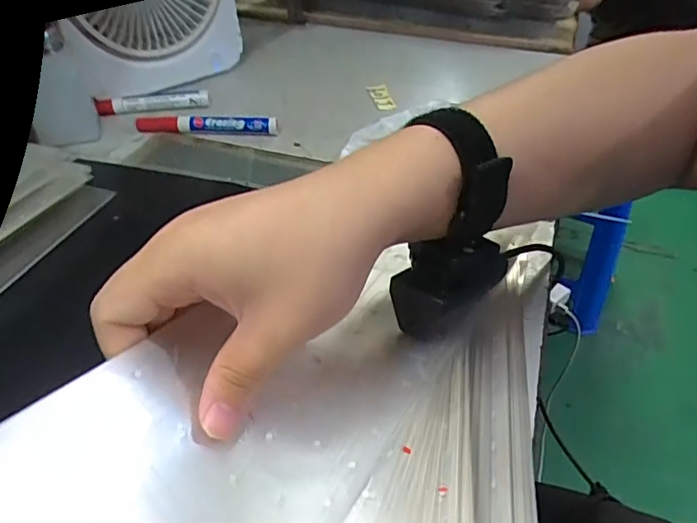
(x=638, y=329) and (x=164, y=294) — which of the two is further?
(x=638, y=329)

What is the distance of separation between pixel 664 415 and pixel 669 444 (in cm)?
8.4

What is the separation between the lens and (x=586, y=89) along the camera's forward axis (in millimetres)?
283

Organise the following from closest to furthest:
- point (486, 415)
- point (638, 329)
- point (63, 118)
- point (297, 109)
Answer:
point (486, 415)
point (63, 118)
point (297, 109)
point (638, 329)

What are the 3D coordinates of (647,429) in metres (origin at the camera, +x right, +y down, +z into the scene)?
(0.894, 0.501, 1.530)

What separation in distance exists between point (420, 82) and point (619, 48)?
0.548 m

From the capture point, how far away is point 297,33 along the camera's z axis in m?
0.749

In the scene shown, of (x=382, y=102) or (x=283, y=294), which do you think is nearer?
(x=283, y=294)

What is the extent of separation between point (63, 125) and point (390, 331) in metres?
0.392

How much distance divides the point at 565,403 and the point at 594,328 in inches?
10.39

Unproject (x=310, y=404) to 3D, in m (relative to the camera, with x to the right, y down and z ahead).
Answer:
(-0.018, 0.066, 0.238)

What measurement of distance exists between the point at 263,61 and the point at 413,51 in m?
0.230

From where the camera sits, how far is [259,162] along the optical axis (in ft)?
1.568

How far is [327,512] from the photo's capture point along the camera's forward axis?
0.661 feet

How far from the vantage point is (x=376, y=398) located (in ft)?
0.798

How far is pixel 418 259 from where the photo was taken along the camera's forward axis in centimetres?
26.2

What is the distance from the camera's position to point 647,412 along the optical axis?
153.7 cm

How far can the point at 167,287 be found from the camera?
7.80 inches

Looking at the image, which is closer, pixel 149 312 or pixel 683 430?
pixel 149 312

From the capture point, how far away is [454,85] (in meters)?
0.768

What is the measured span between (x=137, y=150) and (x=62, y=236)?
0.104 m

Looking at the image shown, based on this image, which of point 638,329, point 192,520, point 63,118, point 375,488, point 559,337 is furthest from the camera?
point 638,329

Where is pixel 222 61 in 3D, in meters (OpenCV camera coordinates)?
(-0.152, -0.241, 0.618)
